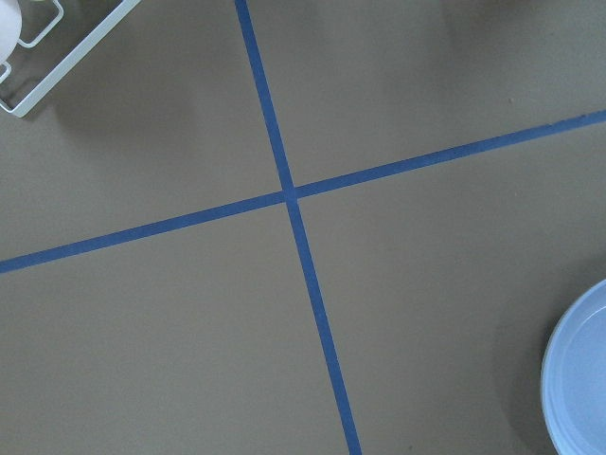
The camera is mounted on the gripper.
How far is the plate at <579, 378> from where the picture was taken (centimetres)? No need to be exact.
Answer:
37
What distance separates pixel <289, 159> from the camera (centimetres)? No need to be exact.
Answer:
37
Estimate depth: pixel <202, 182>. (Unit: centimetres) No need to be exact.
Answer:
37
For the log: distance between pixel <161, 136> and the plate at <579, 378> (centimetres)? No need to be exact.
Answer:
40
